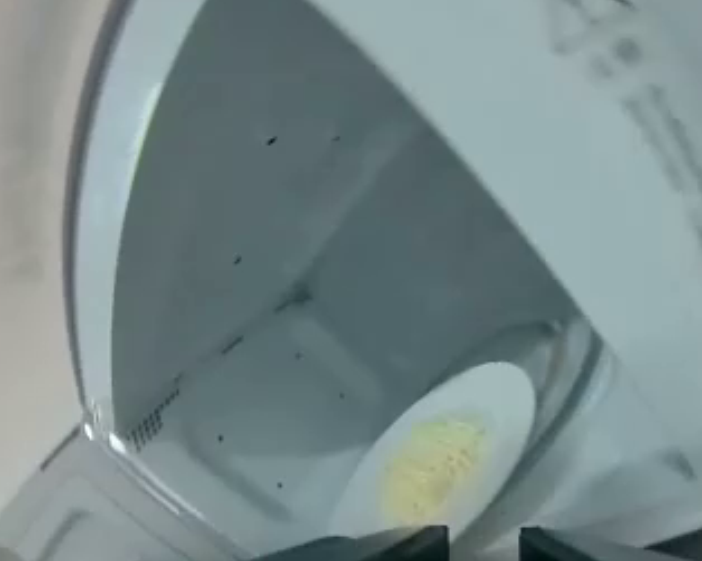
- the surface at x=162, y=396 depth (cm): 26.5
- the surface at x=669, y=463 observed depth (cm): 6.0
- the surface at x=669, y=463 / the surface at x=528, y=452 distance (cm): 7.0
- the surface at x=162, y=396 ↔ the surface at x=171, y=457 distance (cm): 4.7
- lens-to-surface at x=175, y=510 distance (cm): 22.2
